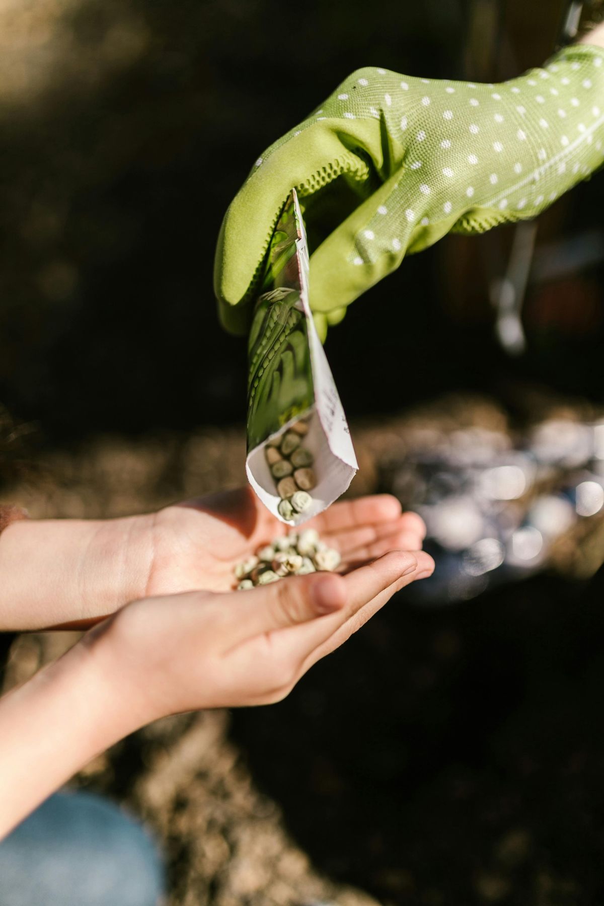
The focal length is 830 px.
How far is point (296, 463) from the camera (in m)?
0.325
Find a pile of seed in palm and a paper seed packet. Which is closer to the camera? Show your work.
Pile of seed in palm: pixel (287, 559), depth ≈ 36.4 cm
Paper seed packet: pixel (292, 377), depth ≈ 28.3 cm
Comparison: 28.3 < 36.4
Answer: paper seed packet
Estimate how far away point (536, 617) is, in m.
0.513
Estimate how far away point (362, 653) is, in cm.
51.8
